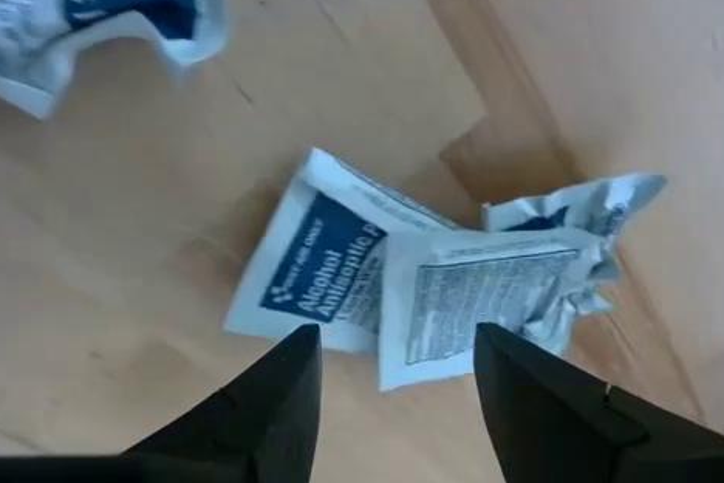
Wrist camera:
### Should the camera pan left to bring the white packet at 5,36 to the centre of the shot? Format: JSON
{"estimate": "yes"}

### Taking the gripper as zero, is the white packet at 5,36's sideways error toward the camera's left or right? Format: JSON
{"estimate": "left"}

